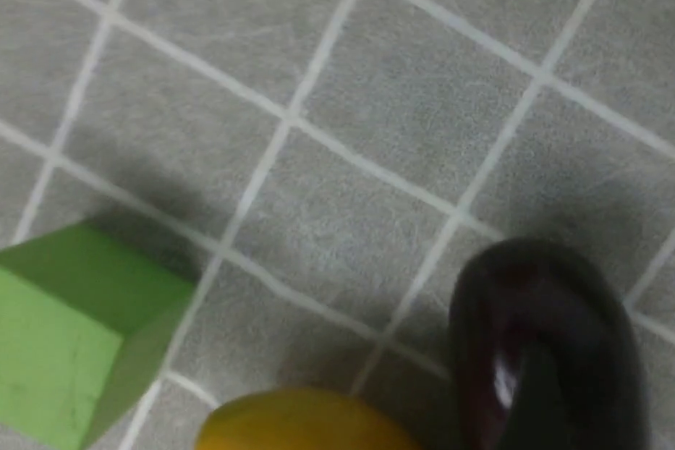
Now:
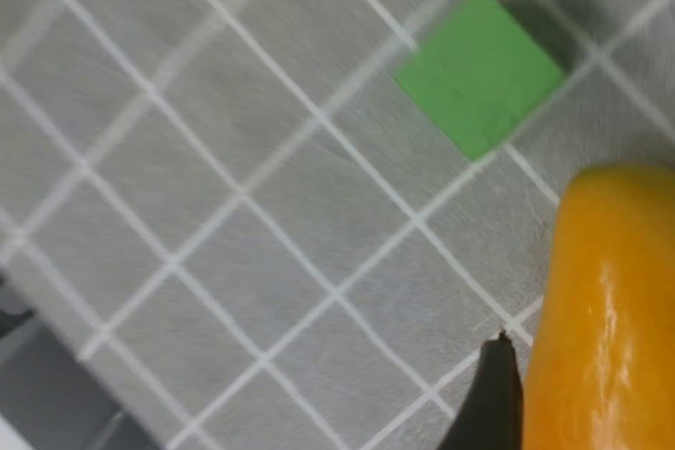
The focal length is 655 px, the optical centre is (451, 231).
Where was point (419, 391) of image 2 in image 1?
out of view
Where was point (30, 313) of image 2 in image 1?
out of view
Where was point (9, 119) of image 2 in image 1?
out of view
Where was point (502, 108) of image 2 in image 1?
[77, 394]
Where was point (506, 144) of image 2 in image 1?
[165, 371]
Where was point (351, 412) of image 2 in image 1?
out of view
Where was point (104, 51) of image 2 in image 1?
out of view
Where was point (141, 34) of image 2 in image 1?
out of view
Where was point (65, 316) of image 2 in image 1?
out of view
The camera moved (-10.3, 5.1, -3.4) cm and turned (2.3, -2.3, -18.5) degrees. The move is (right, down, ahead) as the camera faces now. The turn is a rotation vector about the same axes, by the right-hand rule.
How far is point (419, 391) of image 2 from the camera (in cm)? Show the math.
In image 1: out of view, so can't triangulate
Estimated depth ~ 23.8 cm
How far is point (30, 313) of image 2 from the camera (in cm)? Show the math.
In image 1: out of view, so can't triangulate
Estimated depth ~ 27.4 cm
